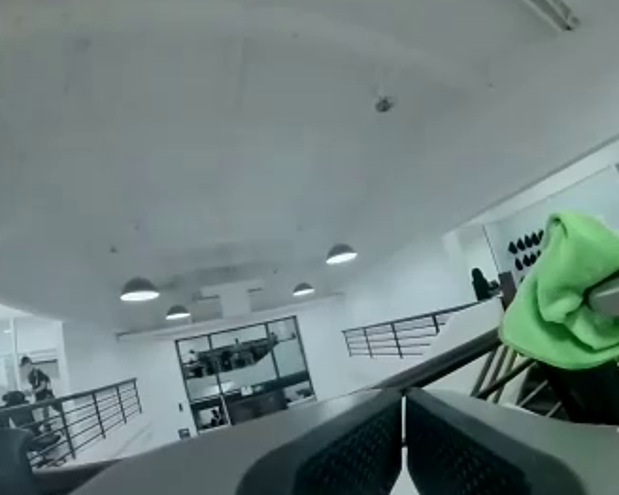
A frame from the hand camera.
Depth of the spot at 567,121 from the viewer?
approximately 2.03 m

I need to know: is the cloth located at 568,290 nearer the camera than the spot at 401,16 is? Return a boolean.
true

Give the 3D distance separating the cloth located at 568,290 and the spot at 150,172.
approximately 4.41 m

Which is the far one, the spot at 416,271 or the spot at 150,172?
the spot at 416,271

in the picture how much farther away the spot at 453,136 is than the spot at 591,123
approximately 1.67 m

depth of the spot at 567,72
approximately 1.89 m

